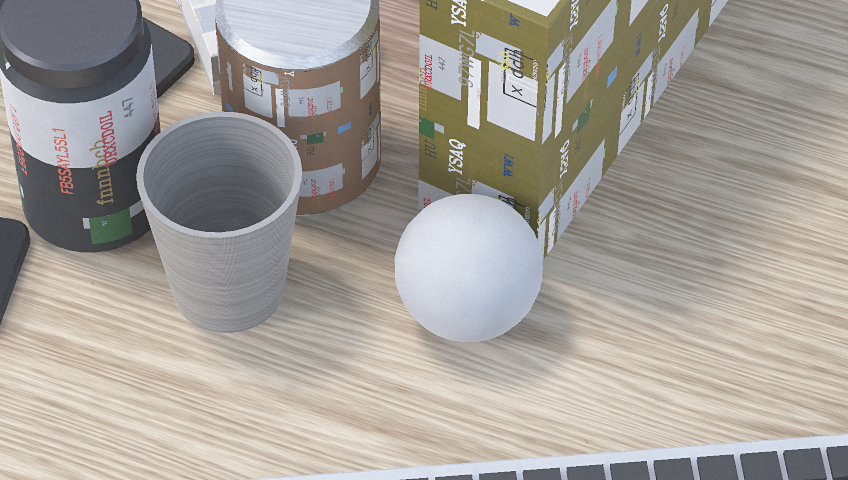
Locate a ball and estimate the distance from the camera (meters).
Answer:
(468, 267), 1.210 meters

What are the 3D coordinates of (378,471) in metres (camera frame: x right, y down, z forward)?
(-0.020, 0.100, 1.197)

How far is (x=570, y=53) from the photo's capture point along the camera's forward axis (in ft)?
3.923

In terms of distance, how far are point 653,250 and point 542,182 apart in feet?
0.275

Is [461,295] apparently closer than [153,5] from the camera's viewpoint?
Yes

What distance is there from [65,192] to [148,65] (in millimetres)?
74

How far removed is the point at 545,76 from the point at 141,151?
0.194 metres

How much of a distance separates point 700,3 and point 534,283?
7.89 inches

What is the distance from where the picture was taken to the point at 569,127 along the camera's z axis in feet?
4.065

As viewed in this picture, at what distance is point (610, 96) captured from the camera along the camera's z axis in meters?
1.277

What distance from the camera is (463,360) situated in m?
1.252

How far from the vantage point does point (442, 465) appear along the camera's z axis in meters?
1.200

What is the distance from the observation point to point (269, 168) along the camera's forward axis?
1.244 metres

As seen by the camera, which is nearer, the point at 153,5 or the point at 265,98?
the point at 265,98

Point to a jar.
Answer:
(79,116)

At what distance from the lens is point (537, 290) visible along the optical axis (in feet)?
4.053

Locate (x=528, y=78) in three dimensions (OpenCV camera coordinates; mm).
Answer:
(45, -69, 1186)

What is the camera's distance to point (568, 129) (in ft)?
4.064
